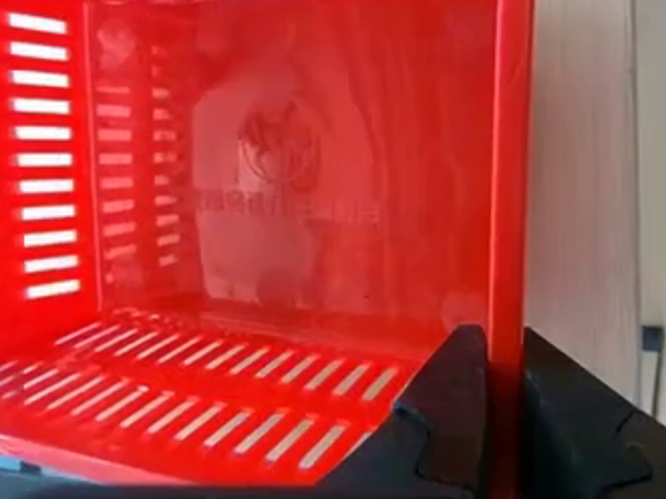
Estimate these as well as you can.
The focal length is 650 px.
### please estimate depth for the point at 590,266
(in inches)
6 inches.

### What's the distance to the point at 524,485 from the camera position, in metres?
0.09 metres.

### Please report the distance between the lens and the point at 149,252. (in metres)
0.22 metres.

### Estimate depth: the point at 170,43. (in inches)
8 inches.

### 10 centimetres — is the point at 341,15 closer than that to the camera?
No.

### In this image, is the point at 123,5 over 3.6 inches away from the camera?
Yes.

